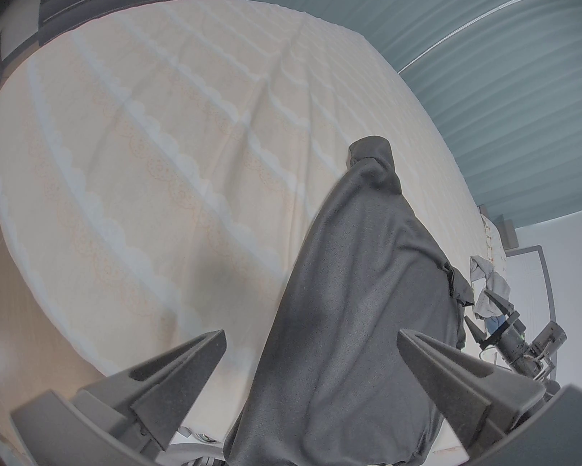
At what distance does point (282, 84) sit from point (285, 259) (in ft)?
0.770

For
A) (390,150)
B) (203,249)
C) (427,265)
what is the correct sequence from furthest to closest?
(427,265)
(390,150)
(203,249)

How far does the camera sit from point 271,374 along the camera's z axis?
117 millimetres

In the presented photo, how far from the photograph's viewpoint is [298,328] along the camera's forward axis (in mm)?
138

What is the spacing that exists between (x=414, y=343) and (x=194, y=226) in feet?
0.507

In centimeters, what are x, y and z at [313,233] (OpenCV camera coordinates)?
(2.1, 0.0, 17.2)

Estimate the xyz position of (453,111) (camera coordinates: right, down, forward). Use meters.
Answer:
(1.103, -0.877, 0.879)

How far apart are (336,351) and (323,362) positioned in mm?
18

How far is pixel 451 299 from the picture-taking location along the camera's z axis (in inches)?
12.79

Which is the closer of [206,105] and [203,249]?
[203,249]

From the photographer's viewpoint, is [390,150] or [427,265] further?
[427,265]

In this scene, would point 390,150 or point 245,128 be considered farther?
point 390,150

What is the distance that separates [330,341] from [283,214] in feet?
0.403

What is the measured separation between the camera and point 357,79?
0.370 meters

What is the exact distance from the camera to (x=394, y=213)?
255 millimetres

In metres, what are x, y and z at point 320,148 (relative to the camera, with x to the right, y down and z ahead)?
(0.035, -0.106, 0.221)

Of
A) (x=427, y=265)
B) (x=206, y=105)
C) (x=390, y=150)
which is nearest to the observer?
(x=206, y=105)

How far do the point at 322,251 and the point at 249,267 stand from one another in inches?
2.63

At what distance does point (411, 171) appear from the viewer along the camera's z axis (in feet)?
1.182

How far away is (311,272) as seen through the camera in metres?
0.158

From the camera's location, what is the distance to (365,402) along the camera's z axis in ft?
0.495

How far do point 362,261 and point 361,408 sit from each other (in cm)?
17.1

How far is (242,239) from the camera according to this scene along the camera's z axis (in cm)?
14.9
